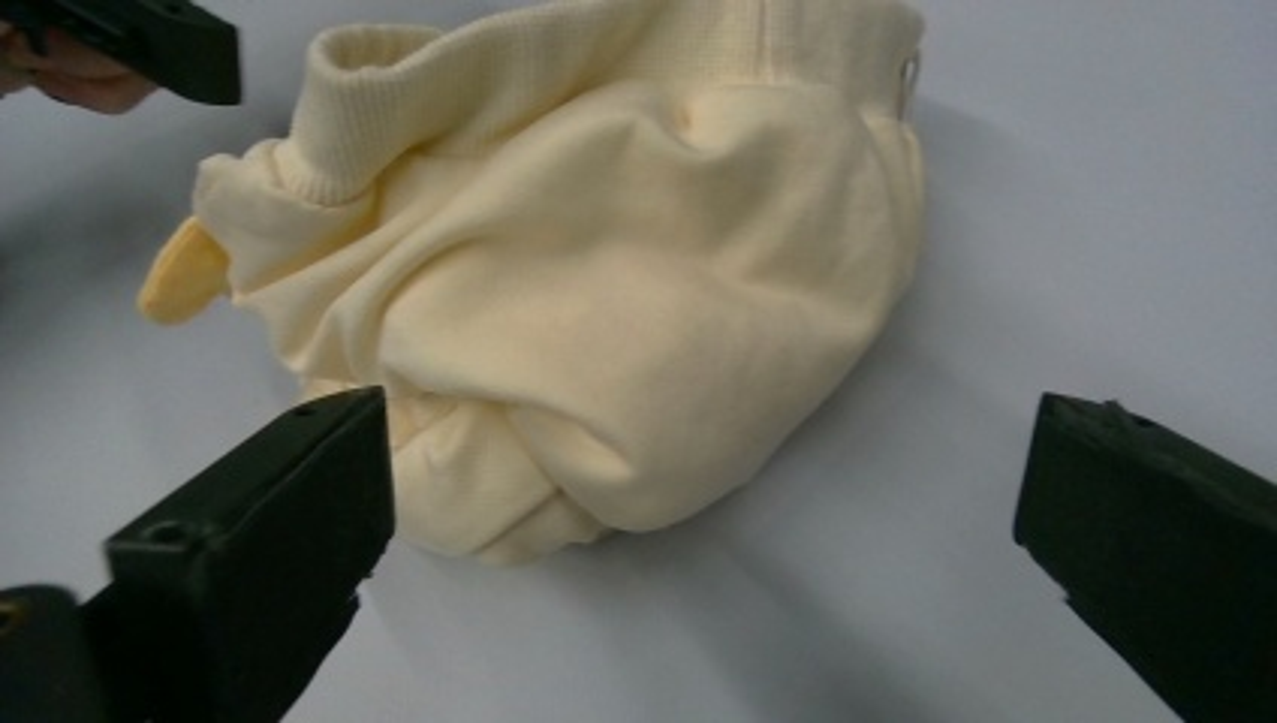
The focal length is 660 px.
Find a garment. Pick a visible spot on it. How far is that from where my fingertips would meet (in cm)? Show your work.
Where the fingertips would meet: at (689, 399), depth ≈ 11.2 cm
Garment: at (603, 284), depth ≈ 12.6 cm
Ahead = object depth − fingertip depth = 12.6 − 11.2 = 1.4 cm
Right of the fingertips ≈ -1.5 cm
Down from the fingertips ≈ -2.1 cm
Total distance = √(ahead² + right² + down²) = √(1.4² + (-1.5)² + (-2.1)²) = 2.9 cm
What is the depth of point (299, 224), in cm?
12.9
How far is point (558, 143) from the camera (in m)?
0.12
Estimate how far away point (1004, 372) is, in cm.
16.1
